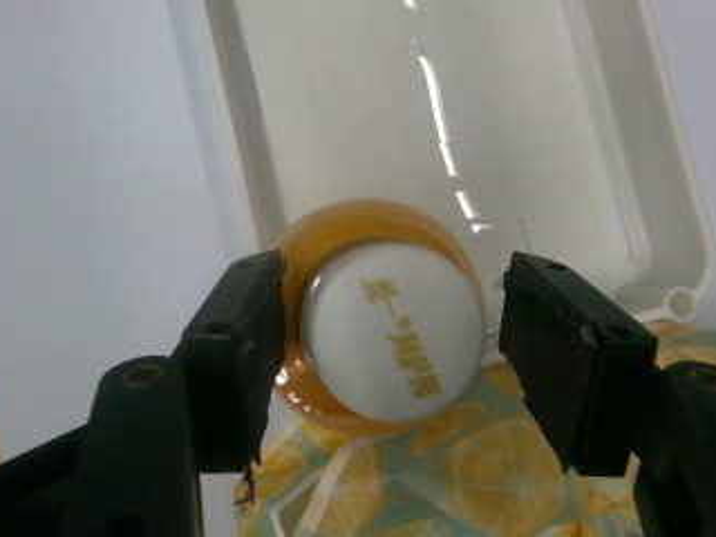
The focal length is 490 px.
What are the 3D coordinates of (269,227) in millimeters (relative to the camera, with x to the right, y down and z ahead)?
(-44, -21, 243)

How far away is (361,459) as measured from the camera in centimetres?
18.7

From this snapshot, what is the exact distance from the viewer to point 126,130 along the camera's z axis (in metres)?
0.241

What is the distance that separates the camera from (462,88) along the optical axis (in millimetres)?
257

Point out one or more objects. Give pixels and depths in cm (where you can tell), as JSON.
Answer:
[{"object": "jar", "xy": [365, 229]}, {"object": "cloth", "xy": [455, 475], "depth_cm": 17.1}]

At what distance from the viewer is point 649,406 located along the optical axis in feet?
0.241

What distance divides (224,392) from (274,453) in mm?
175

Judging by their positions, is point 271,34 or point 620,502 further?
point 271,34

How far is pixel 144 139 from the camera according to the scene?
0.795 feet

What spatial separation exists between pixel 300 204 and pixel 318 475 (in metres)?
0.127

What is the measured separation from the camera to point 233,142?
21.9 centimetres

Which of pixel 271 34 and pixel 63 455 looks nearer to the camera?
pixel 63 455

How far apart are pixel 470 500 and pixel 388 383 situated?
9.9cm

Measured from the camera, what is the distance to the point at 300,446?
0.757ft

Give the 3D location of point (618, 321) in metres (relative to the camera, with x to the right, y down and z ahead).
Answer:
(0.041, 0.008, 0.078)

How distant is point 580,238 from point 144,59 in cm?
24.5

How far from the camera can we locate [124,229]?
23.9 cm
